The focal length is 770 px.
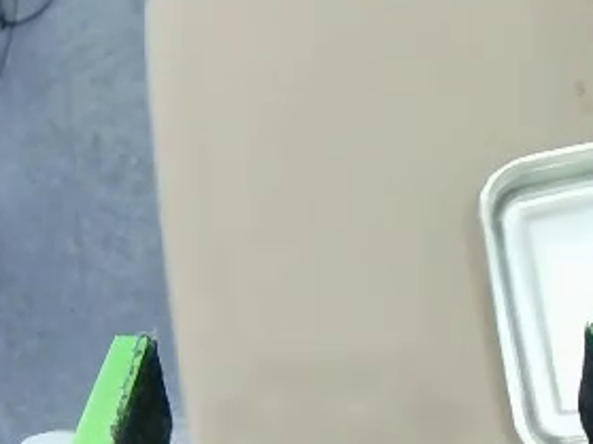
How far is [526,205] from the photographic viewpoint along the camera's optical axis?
0.500 metres

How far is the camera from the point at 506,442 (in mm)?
476

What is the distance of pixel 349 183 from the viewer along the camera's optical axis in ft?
1.771

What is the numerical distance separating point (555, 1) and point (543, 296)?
0.214 meters

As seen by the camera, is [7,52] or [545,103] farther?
[7,52]

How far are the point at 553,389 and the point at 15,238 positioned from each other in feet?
4.616

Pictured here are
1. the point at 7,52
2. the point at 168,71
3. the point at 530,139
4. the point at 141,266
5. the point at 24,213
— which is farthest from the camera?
the point at 7,52

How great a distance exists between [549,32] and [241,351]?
31.5 centimetres

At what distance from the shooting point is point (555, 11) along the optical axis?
51.8 cm

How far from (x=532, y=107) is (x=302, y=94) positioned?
0.167m

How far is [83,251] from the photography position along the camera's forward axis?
1.572m

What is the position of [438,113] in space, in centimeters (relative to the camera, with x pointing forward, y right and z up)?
(53.0, 9.9, 7.6)

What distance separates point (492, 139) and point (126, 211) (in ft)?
3.771

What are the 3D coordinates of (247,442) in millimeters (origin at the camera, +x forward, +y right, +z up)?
(526, -37, -154)

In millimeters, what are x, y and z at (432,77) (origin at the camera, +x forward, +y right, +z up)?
(536, 96, 103)

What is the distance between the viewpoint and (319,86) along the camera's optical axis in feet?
1.836

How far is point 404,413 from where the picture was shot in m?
0.499

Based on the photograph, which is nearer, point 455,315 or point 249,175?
point 455,315

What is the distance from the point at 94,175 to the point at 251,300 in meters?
1.140

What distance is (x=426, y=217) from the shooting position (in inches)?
20.44

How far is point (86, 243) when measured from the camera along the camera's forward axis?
1575 mm

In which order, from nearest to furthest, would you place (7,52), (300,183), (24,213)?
(300,183)
(24,213)
(7,52)
